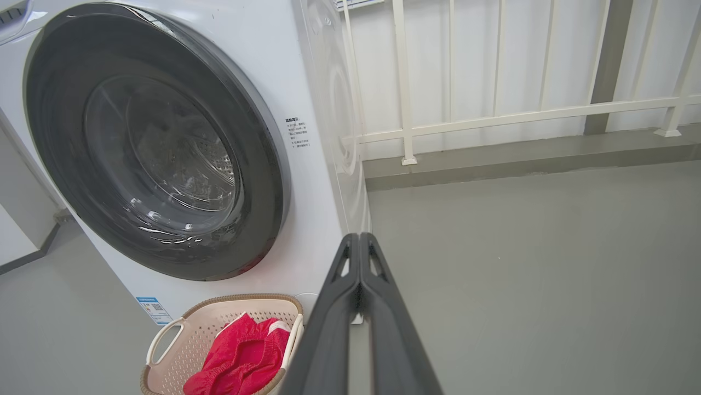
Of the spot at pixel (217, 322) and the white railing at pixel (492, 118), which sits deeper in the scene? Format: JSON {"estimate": "white railing at pixel (492, 118)"}
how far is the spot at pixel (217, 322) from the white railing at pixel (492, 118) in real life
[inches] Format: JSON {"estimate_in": 50.9}
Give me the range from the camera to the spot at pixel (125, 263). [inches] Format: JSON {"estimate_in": 24.0}
